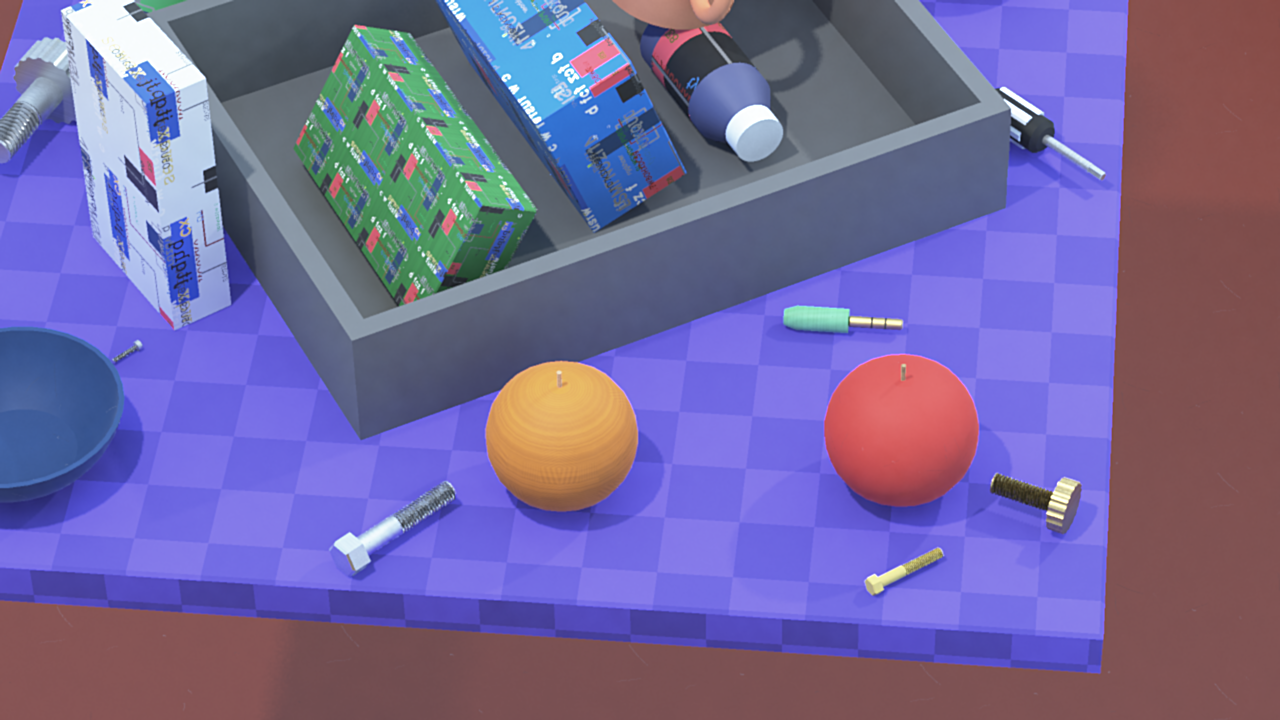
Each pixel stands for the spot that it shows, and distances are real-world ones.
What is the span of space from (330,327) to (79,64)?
202 millimetres

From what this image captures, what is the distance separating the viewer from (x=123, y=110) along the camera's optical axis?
2.352 meters

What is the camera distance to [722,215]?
94.04 inches

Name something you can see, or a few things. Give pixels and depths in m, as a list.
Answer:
- box [148,158]: 2.350 m
- bolt [901,571]: 2.286 m

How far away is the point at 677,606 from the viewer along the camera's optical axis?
2281mm

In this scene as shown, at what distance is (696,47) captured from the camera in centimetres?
252.2

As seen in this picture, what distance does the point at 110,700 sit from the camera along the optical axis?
3.478 m

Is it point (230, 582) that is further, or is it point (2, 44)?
point (2, 44)

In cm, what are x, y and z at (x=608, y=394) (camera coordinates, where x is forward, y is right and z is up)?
(229.7, -1.6, -1.8)

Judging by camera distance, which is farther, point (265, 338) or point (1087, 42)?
point (1087, 42)

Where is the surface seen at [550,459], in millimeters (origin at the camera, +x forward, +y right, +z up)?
(2281, -46, -52)

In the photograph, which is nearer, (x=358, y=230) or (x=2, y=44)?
(x=358, y=230)

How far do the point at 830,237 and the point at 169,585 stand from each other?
42.0 cm

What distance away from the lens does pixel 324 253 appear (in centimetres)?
247.2

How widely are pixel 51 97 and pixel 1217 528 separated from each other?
136.3 centimetres

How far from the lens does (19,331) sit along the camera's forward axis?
238.0cm

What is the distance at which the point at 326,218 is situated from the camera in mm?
2493

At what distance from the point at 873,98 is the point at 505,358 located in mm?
313
